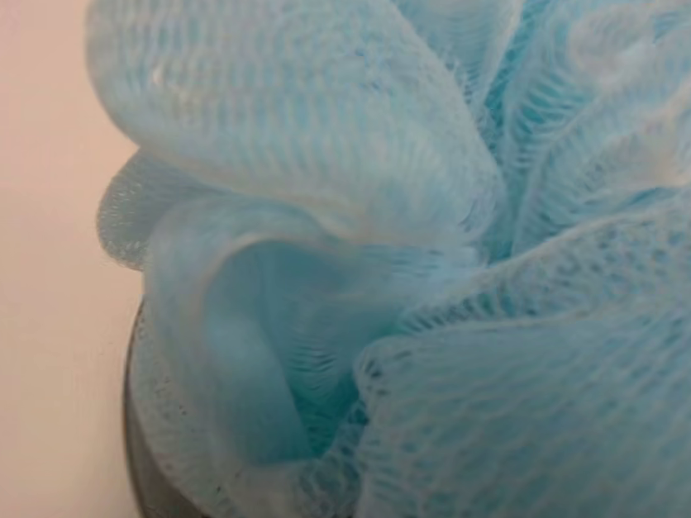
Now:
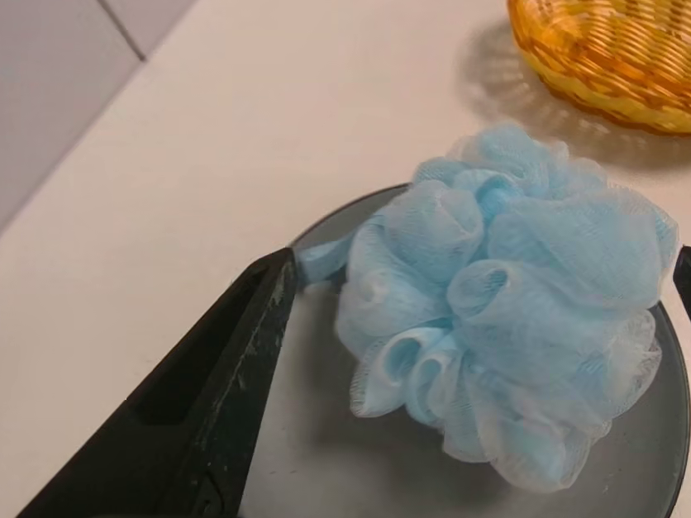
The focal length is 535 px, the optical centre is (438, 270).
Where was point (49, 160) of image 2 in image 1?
out of view
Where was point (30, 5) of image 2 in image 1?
out of view
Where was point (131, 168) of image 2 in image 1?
[2, 127]
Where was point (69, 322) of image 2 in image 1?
out of view
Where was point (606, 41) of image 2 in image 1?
out of view
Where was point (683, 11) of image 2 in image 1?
out of view
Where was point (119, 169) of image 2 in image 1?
out of view
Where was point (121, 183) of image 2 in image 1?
out of view
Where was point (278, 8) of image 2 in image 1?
out of view
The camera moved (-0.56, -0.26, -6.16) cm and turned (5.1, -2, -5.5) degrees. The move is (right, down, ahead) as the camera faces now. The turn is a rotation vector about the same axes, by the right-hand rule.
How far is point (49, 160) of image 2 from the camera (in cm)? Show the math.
In image 1: out of view, so can't triangulate
Estimated depth: about 33.8 cm
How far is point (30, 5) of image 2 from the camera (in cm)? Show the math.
In image 1: out of view, so can't triangulate
Estimated depth: about 30.9 cm
